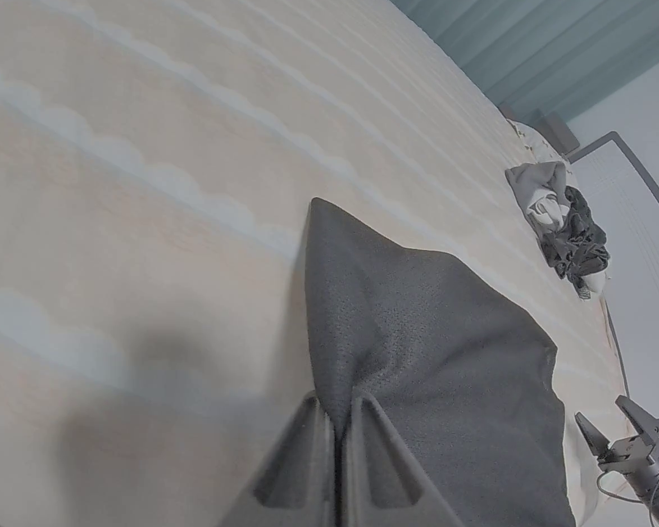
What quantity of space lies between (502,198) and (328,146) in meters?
0.384

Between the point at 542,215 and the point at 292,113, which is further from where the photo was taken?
the point at 542,215

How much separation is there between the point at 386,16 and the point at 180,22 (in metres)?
0.681

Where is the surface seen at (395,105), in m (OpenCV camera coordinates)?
(0.078, -0.186, 0.309)

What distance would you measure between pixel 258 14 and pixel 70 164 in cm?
23.8

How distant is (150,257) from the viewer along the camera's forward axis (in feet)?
0.331

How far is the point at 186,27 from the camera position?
15.6 centimetres

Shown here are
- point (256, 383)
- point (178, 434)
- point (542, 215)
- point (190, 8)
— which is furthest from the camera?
point (542, 215)

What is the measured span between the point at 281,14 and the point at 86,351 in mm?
338

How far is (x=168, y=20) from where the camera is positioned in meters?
0.148

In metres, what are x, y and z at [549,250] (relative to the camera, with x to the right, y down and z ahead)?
(0.431, -0.020, 0.486)

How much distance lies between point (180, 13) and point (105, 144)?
0.474 ft

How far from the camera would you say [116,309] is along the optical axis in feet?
0.284

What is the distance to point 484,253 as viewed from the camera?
292mm

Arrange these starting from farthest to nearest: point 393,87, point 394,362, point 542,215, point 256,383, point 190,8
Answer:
point 542,215 → point 393,87 → point 190,8 → point 394,362 → point 256,383

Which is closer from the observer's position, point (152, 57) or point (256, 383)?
point (256, 383)

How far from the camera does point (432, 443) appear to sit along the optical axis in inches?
5.04

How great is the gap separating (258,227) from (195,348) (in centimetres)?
6.3

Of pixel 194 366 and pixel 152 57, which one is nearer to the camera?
pixel 194 366

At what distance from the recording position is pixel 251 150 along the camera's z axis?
0.152 meters

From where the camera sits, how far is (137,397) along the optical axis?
80mm

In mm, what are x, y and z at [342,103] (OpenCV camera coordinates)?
(11, -141, 234)

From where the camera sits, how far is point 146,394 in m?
0.083
